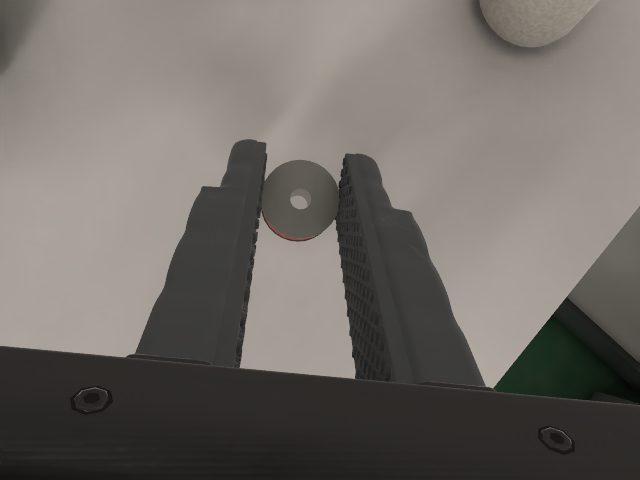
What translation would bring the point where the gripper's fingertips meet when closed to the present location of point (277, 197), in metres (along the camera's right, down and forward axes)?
(-0.008, 0.007, -0.008)

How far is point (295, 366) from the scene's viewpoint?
0.860 feet

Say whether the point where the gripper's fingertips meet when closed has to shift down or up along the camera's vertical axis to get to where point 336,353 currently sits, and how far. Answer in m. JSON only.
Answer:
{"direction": "down", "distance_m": 0.073}

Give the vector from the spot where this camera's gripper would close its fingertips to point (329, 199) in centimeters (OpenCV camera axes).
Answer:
(1.0, 0.8, -0.6)

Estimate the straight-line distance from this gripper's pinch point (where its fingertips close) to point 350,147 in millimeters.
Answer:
73

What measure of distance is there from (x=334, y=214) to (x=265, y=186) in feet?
0.08

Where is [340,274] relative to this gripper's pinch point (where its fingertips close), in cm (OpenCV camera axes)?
(1.6, 3.7, 6.1)

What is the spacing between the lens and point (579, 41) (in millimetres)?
290

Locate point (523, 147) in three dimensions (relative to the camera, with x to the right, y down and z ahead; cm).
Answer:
(9.8, -4.5, 28.2)

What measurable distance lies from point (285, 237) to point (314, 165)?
29mm

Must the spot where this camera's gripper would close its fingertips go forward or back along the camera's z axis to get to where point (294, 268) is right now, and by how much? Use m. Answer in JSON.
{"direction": "forward", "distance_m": 0.059}

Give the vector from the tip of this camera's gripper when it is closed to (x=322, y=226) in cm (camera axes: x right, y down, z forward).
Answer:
(0.7, 1.7, -0.7)

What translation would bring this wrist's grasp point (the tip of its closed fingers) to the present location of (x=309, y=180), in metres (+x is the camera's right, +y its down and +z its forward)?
(0.003, 0.001, -0.007)

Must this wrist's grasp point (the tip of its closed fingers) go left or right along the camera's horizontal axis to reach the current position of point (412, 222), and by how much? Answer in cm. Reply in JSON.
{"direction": "right", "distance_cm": 3.1}

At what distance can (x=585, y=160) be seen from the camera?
285 millimetres

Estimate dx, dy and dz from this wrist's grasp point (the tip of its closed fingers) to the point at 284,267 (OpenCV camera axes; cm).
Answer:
(-1.0, 3.4, 5.8)

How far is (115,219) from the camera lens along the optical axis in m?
0.26

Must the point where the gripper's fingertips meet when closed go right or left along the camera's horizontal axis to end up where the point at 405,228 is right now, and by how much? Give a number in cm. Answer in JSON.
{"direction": "right", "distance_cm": 2.9}

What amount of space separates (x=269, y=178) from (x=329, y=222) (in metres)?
0.03

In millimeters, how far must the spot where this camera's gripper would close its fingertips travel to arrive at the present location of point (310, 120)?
73
